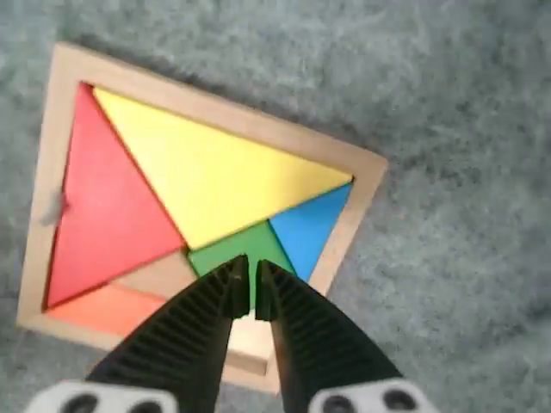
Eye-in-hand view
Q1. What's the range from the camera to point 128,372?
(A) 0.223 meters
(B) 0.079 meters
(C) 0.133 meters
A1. (B) 0.079 meters

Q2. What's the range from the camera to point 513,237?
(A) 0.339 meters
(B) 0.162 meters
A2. (B) 0.162 meters

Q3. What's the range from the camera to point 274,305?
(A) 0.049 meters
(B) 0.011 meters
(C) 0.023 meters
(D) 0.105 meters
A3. (D) 0.105 meters

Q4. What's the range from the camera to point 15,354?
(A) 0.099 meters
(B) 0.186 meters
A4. (B) 0.186 meters

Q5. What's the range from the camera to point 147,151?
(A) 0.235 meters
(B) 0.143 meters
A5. (B) 0.143 meters

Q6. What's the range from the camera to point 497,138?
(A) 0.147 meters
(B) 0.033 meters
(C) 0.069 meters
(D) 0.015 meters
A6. (A) 0.147 meters

